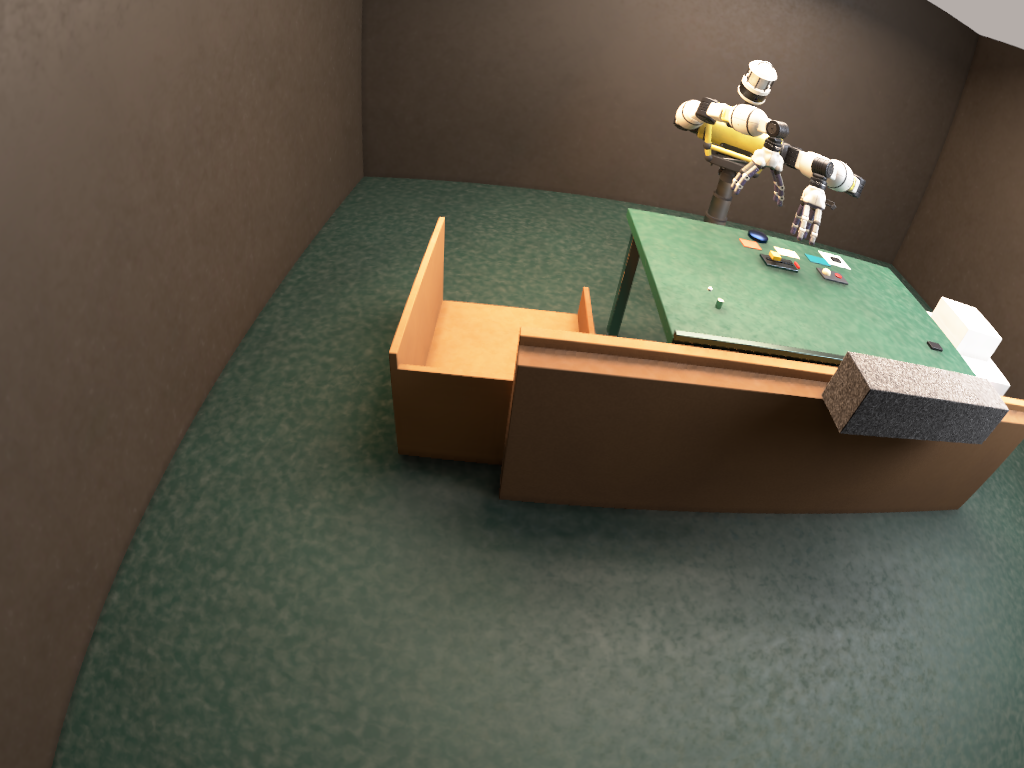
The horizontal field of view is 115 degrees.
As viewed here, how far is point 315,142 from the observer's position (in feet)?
9.928

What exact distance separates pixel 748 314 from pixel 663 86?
9.400ft

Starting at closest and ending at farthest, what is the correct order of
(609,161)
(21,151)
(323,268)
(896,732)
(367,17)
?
(21,151), (896,732), (323,268), (367,17), (609,161)

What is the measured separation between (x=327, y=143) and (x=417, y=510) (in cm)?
278.1

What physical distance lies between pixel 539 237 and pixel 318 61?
2.018 meters

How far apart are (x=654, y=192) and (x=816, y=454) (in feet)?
10.603

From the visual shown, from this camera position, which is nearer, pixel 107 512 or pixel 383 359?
pixel 107 512

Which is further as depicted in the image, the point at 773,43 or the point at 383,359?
the point at 773,43

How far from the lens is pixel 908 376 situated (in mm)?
1344

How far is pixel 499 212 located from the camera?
3864 mm

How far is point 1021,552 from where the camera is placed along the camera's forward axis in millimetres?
1818

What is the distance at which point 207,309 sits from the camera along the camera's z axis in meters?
2.092

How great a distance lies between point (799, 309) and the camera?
73.10 inches

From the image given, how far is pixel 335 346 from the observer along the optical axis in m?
2.520

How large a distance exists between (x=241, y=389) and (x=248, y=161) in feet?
3.853

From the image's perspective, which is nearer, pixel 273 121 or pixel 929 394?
pixel 929 394

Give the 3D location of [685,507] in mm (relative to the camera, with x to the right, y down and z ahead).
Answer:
(710, 505, 1963)

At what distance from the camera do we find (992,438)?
5.378 ft

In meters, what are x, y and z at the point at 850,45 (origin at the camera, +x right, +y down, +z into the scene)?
(2.929, -2.929, 3.033)

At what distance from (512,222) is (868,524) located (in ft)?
10.224

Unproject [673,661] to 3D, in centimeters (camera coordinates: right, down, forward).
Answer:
(55.5, 95.3, 151.4)

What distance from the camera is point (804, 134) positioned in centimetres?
368.8

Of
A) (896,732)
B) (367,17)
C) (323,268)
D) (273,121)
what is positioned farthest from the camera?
(367,17)
